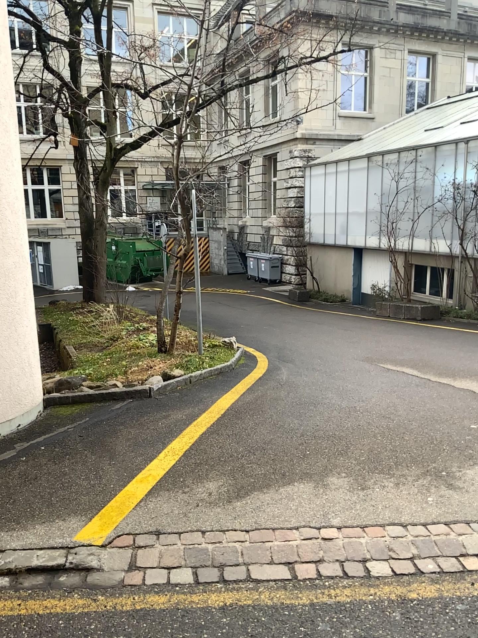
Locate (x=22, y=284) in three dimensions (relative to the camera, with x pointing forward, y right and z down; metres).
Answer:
(4.23, -1.72, -0.22)

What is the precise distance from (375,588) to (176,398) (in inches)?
114

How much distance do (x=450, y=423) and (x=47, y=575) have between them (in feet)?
10.6

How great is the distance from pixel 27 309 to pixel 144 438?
1433 millimetres

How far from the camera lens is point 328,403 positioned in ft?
16.1

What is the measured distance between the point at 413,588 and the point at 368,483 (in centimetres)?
89

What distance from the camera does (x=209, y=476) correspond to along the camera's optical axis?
3.31 meters

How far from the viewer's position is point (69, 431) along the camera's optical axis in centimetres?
405

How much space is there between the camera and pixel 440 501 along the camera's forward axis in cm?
300

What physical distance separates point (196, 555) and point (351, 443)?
1708 millimetres

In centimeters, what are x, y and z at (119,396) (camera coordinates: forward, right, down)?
(500, -112, 79)

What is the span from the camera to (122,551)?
100 inches

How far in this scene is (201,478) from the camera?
10.7 ft

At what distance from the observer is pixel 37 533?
8.73 feet

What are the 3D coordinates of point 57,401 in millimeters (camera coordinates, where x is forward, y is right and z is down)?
(4812, -1643, 811)

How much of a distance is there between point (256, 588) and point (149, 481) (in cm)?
111

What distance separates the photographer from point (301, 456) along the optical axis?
364cm

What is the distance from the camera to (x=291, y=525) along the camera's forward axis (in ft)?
9.04
